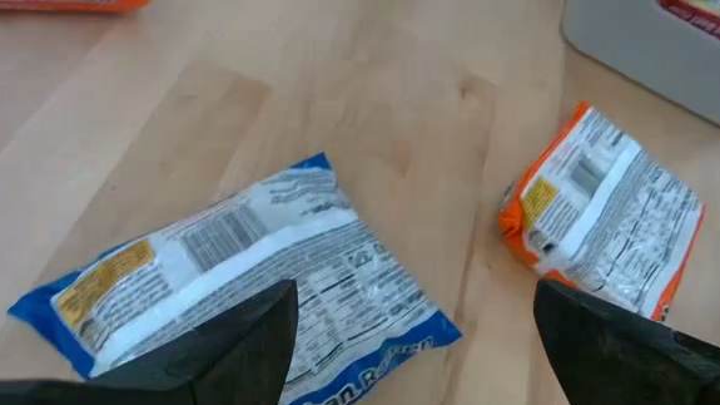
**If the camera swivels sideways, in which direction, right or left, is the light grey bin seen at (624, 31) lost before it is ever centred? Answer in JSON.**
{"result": "left"}

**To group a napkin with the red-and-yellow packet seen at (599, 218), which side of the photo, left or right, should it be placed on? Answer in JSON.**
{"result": "right"}

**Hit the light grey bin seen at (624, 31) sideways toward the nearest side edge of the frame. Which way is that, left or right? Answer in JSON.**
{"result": "right"}

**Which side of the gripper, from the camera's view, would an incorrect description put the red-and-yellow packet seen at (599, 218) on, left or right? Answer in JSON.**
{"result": "left"}

